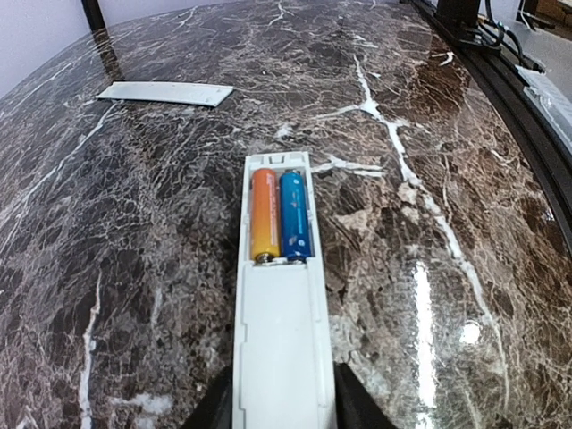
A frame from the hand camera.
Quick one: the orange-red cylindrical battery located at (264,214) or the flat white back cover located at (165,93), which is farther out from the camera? flat white back cover
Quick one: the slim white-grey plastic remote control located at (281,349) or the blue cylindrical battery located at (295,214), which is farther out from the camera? blue cylindrical battery
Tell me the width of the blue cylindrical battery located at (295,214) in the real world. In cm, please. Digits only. 1.0
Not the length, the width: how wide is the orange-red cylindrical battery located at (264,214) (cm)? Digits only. 1.1
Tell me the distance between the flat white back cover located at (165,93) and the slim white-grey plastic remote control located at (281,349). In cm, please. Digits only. 23.0
